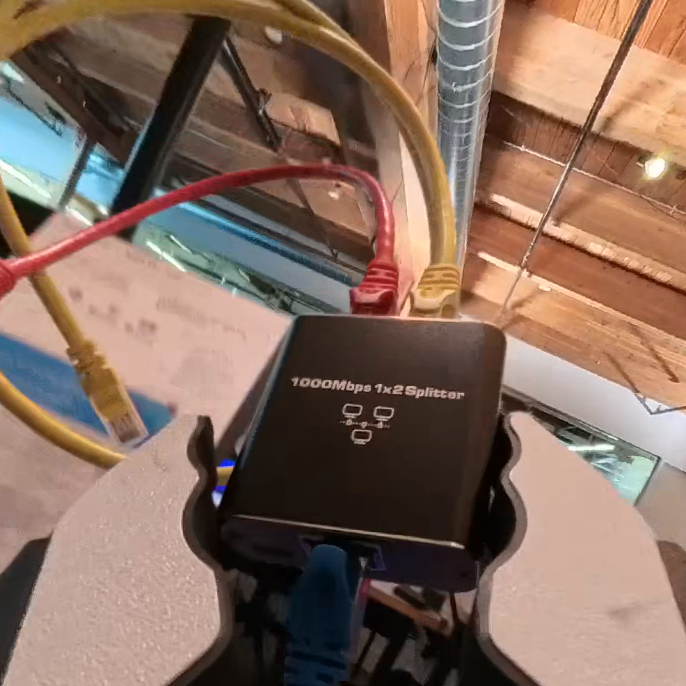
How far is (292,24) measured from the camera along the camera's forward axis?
19.0 centimetres

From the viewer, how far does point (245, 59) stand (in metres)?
5.050

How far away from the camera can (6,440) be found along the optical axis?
1.610 feet

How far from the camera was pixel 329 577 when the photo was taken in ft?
0.319

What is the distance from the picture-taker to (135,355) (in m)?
0.567

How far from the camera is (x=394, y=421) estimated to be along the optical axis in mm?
114

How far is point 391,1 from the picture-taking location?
9.461 ft

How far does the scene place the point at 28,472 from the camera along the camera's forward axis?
47.7 centimetres

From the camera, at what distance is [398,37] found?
10.136 feet
